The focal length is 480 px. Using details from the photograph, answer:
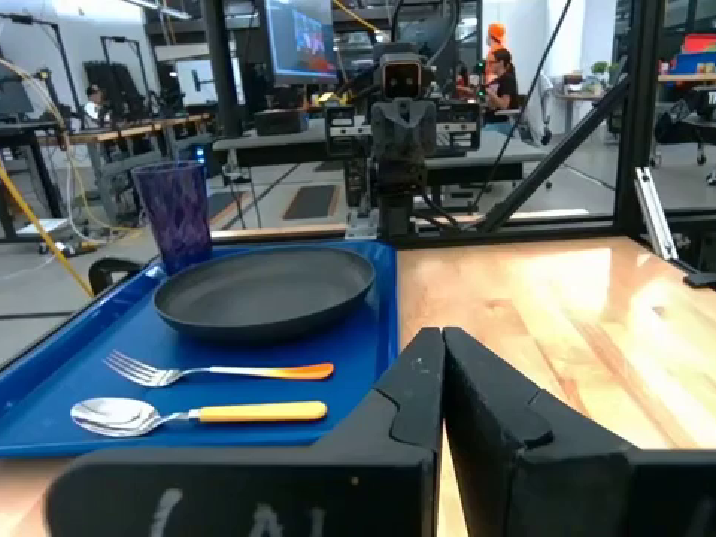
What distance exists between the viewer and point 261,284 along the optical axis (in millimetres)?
640

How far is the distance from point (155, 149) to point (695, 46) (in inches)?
222.05

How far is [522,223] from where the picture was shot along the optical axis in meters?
0.767

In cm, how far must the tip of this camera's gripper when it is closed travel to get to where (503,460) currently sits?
4.5

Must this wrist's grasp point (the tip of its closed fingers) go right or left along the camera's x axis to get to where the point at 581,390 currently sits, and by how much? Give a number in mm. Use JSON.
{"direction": "right", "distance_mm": 160}

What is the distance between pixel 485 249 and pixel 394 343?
13.13 inches

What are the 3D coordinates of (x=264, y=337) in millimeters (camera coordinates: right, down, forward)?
(-89, 67, 474)

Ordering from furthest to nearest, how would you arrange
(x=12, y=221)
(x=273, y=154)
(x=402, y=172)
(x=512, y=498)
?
(x=12, y=221)
(x=273, y=154)
(x=402, y=172)
(x=512, y=498)

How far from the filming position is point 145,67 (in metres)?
5.523

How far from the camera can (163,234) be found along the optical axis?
674 millimetres

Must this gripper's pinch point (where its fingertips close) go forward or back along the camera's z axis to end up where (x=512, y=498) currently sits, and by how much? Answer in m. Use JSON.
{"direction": "back", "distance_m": 0.048}

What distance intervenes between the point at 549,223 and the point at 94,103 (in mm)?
5088

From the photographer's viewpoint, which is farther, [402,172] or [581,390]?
[402,172]

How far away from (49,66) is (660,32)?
549.1 cm

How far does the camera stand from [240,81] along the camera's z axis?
118.8cm

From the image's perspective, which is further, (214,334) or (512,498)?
(214,334)

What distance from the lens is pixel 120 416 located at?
390mm

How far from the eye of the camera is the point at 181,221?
0.670 metres

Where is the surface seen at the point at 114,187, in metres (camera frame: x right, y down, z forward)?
(-2.374, -0.795, 4.915)

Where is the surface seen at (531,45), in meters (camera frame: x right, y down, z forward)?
(1.757, -2.252, 4.747)

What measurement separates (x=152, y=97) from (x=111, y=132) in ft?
3.405

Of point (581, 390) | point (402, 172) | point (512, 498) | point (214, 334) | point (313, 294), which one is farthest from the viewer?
point (402, 172)

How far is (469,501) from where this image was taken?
84 millimetres

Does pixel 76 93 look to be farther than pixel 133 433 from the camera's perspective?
Yes

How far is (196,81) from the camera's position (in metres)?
5.800

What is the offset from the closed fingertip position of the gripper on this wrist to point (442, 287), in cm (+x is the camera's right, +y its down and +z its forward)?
(8.8, 0.3, 49.5)

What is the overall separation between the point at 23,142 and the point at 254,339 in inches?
179.95
